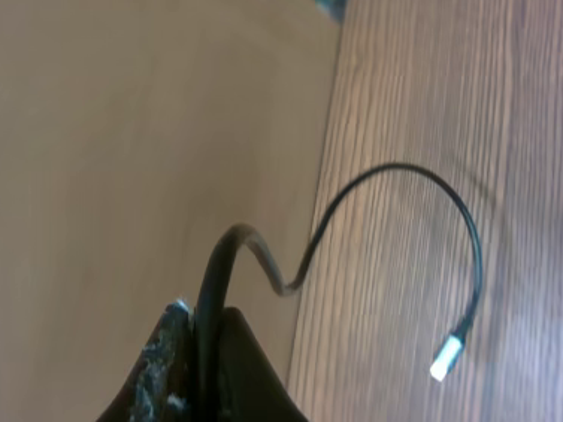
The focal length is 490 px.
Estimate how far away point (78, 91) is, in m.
0.318
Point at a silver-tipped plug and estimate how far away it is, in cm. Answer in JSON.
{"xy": [453, 346], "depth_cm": 37.3}
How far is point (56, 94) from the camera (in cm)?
30.8
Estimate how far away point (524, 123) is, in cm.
37.3
